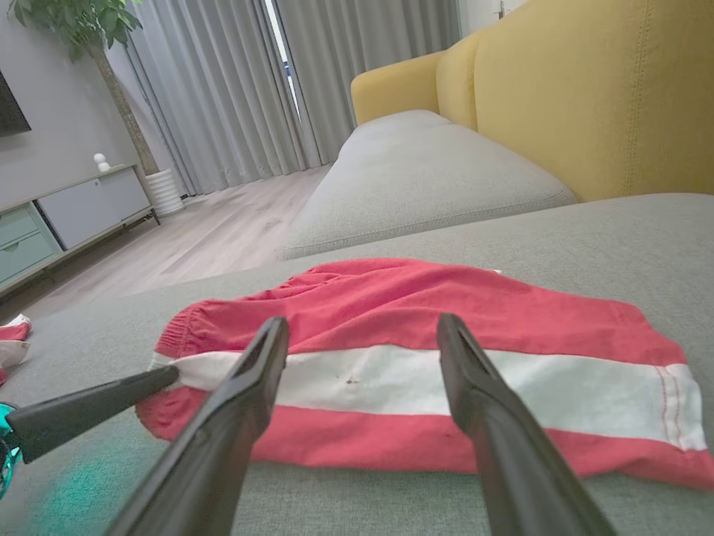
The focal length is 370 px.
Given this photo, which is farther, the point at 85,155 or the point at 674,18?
the point at 85,155

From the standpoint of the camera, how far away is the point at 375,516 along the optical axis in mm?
171

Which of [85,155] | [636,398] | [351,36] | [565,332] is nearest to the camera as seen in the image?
[636,398]

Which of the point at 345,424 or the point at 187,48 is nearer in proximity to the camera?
the point at 345,424

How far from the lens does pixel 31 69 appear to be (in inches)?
100.69

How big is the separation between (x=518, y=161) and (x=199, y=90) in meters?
3.725

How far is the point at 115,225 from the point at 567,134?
9.274ft

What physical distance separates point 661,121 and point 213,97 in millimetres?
3914

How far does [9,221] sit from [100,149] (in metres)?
1.393

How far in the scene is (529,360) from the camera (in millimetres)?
196

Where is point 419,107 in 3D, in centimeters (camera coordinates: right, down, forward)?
(44.1, -113.6, 269.4)

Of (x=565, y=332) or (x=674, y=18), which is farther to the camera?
(x=674, y=18)

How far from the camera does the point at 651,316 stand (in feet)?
0.801

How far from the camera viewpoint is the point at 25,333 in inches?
19.25

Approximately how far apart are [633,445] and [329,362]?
0.517ft

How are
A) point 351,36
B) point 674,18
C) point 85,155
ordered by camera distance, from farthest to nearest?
1. point 351,36
2. point 85,155
3. point 674,18

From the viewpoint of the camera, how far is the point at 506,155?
860 mm

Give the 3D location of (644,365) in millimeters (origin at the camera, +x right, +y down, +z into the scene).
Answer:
(152, 51, 186)

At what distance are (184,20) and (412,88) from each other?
2.320 metres

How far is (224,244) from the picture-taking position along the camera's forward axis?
2079 millimetres

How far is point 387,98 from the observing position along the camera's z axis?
107.18 inches

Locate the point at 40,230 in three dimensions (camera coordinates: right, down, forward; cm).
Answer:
(-179.1, -21.4, 204.7)

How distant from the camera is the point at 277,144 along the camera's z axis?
12.387ft
